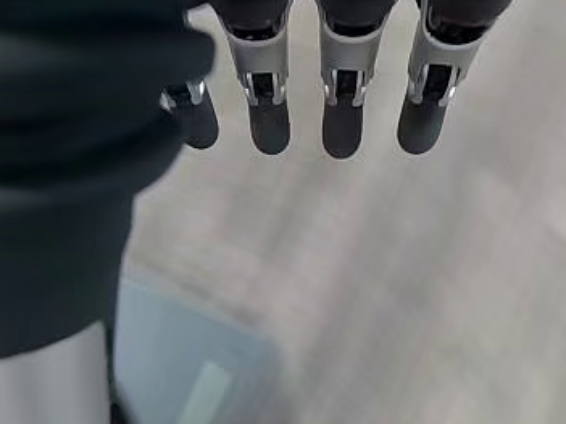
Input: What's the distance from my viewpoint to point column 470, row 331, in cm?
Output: 57.4
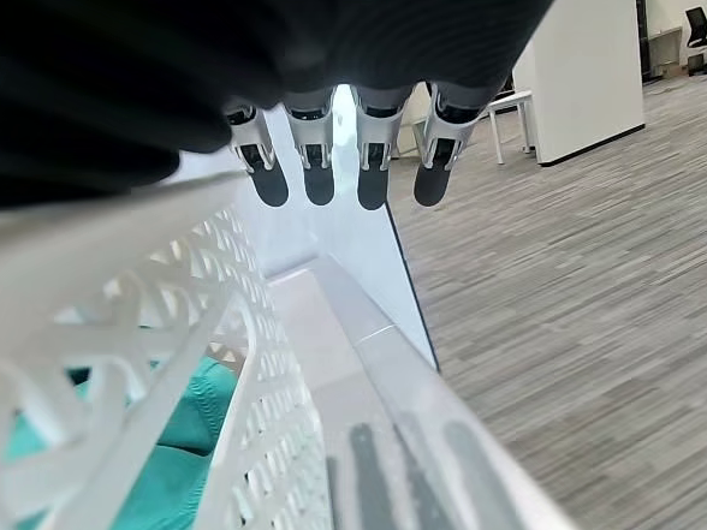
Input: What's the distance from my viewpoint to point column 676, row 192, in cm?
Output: 210.4
